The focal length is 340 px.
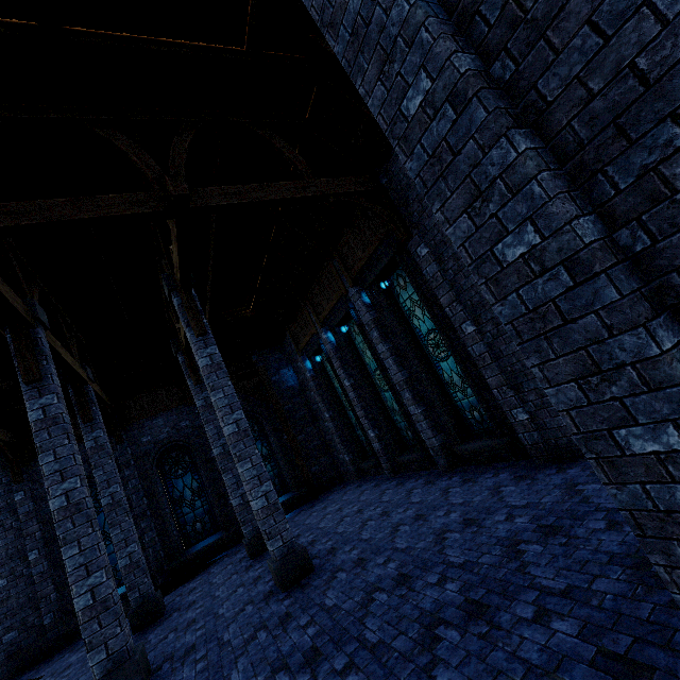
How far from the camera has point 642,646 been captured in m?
2.45

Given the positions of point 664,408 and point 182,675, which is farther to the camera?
point 182,675

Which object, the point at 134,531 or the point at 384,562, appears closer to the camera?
the point at 384,562

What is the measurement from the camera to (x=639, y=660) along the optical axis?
7.79 ft

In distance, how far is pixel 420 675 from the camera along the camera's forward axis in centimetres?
314

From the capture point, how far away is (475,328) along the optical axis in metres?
6.91

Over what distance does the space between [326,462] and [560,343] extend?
14379 mm

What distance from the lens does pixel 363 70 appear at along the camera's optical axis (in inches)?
123

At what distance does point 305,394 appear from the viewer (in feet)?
53.4

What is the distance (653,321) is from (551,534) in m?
3.49

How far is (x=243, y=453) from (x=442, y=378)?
5155 millimetres

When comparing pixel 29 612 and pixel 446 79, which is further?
pixel 29 612

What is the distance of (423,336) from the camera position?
8945 millimetres

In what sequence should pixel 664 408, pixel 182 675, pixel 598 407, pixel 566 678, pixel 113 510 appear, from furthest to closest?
pixel 113 510, pixel 182 675, pixel 566 678, pixel 598 407, pixel 664 408

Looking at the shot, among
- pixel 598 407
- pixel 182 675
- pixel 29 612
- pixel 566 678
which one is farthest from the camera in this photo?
pixel 29 612

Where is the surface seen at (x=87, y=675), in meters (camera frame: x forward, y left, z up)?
(7.24, 5.37, -7.14)

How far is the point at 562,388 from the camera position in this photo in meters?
2.46

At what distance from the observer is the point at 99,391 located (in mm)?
11320

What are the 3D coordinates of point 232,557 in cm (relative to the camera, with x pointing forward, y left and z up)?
(1142, 362, -730)

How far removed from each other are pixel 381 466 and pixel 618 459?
10875mm

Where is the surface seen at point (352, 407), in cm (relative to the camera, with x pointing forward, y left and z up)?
(1289, -46, -256)

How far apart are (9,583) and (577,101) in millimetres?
17017

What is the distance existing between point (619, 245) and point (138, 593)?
469 inches
